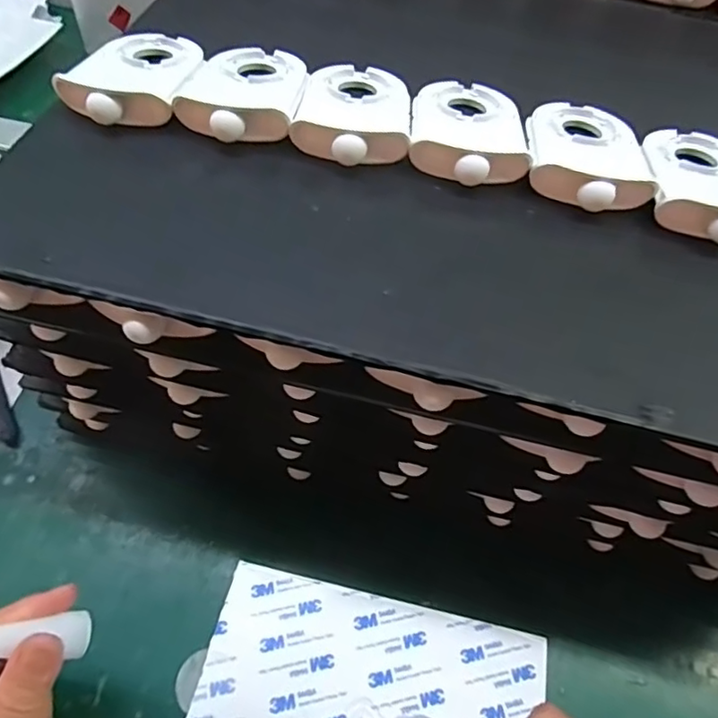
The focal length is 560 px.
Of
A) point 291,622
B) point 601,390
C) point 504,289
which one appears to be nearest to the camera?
point 601,390

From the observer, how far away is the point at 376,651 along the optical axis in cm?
30.8

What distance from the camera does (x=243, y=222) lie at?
0.24 m

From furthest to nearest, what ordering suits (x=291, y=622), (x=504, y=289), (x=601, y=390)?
(x=291, y=622), (x=504, y=289), (x=601, y=390)

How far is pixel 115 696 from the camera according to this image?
11.15 inches

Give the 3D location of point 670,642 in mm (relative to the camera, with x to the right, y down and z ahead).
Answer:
(174, 158, 326)

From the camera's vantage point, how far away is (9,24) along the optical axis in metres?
0.55

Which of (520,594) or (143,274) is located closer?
(143,274)

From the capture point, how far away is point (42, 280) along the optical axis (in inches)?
8.49

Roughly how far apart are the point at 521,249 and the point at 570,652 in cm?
22.4

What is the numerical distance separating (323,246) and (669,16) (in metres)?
0.36

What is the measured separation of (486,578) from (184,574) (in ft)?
0.56

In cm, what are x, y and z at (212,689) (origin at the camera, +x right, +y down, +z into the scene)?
(-7.3, 16.6, 29.0)

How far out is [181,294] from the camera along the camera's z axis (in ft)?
0.72

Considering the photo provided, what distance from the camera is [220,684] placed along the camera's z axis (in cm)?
29.1

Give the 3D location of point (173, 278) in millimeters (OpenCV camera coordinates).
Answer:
(-74, -32, 224)

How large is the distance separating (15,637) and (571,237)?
0.940 ft

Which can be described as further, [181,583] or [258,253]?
[181,583]

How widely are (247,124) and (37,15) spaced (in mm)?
497

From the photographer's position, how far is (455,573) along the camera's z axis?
332 millimetres

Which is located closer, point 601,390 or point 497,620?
point 601,390

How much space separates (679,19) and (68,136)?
0.43 m

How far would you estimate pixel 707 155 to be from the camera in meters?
0.29
